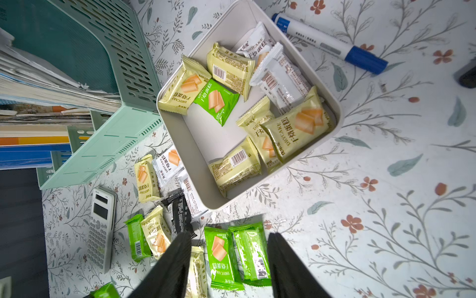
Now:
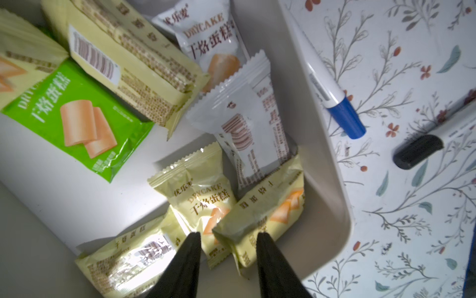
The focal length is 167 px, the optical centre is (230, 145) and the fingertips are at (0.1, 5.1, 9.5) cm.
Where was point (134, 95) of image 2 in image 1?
[230, 82]
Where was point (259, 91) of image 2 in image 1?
[277, 58]
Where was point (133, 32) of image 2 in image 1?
[229, 57]
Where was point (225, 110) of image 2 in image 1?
[263, 72]
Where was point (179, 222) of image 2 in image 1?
[250, 146]
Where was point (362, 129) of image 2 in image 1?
[384, 64]
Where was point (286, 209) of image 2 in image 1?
[311, 124]
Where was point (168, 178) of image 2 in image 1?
[244, 120]
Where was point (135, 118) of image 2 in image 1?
[231, 92]
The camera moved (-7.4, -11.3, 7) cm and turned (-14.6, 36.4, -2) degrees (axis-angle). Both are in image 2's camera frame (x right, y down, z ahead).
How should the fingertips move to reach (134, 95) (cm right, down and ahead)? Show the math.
Same point in image 1: (230, 82)
Lens distortion: small, but non-square pixels can throw off triangulation
Depth ≈ 9.6 cm
Right of the camera ≈ -5.5 cm
Down from the camera ≈ -2.7 cm
Offset = (right, down, depth) - fingertips = (-5.5, -2.7, 9.6) - (0.1, 5.1, 9.5) = (-5.6, -7.8, 0.1) cm
Is that point where the fingertips would close? no
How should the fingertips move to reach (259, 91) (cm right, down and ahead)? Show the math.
Same point in image 1: (277, 58)
Lens distortion: small, but non-square pixels can throw off triangulation
Depth ≈ 9.2 cm
Right of the camera ≈ 1.6 cm
Down from the camera ≈ -2.8 cm
Offset = (right, down, depth) - fingertips = (1.6, -2.8, 9.2) - (0.1, 5.1, 9.5) = (1.5, -7.9, -0.3) cm
Is that point where the fingertips would close? no
